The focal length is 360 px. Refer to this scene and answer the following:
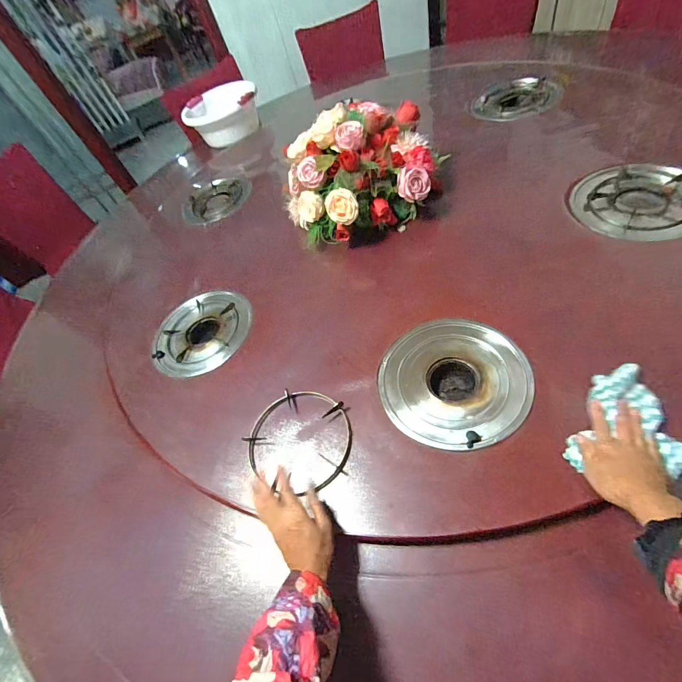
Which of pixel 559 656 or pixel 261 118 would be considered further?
pixel 261 118

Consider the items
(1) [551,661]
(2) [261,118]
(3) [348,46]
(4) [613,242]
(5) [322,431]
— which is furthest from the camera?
(2) [261,118]

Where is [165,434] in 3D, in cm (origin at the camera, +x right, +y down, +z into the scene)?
(-36.8, 19.7, 75.4)

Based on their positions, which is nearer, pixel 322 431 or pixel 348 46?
pixel 322 431

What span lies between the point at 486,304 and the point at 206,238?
851 mm

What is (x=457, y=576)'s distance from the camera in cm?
51.7

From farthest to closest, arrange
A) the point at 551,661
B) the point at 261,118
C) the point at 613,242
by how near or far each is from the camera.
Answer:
the point at 261,118, the point at 613,242, the point at 551,661

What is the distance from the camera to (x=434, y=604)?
513mm

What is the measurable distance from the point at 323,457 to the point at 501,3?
220.8 cm

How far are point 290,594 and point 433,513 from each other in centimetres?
23.0

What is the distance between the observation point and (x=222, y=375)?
0.804 metres

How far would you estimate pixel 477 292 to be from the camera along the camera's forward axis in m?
0.777

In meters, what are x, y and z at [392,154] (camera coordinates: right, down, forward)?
(0.125, -0.448, 0.860)

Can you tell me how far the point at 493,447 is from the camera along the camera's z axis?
1.838 ft

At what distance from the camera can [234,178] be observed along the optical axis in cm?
123.5

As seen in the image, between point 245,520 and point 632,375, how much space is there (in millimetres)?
682

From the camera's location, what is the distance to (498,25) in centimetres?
173.7

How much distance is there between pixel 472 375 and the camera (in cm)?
66.1

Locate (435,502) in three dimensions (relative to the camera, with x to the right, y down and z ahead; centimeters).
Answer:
(14.3, 24.6, 54.5)

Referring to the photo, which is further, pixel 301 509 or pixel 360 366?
pixel 360 366

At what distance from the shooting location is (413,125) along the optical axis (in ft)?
2.905

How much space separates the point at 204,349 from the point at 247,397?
0.630 feet

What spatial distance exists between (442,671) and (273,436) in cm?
41.3
